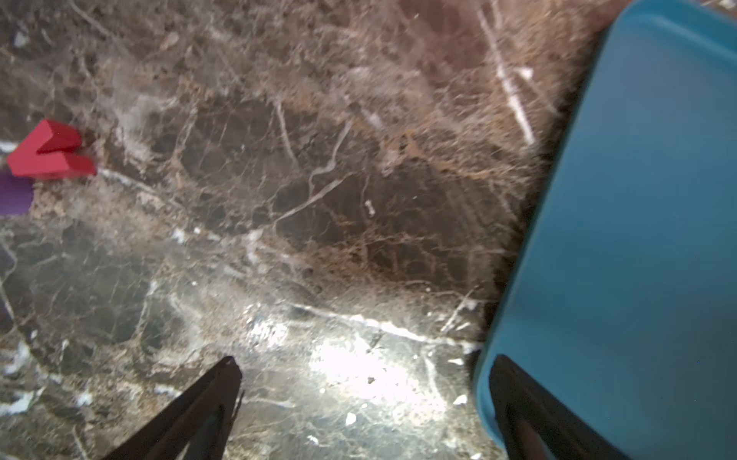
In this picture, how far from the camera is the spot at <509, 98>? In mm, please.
160 millimetres
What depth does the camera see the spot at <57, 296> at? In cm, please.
14.8 centimetres
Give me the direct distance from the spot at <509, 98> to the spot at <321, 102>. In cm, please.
11.6 centimetres
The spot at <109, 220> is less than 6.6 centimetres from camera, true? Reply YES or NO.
NO
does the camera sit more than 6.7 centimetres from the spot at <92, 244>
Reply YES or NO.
YES
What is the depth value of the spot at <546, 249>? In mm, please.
156 millimetres
